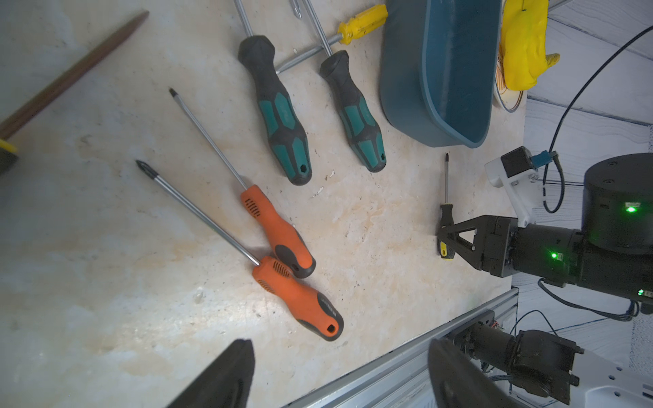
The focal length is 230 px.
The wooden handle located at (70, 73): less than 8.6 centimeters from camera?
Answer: No
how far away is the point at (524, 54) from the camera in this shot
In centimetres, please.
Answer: 42.4 centimeters
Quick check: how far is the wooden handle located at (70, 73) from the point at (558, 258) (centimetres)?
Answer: 40.2 centimeters
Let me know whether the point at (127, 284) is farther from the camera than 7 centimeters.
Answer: Yes
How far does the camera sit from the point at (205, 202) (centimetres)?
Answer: 16.4 centimeters
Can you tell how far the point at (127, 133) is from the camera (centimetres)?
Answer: 13.6 centimeters
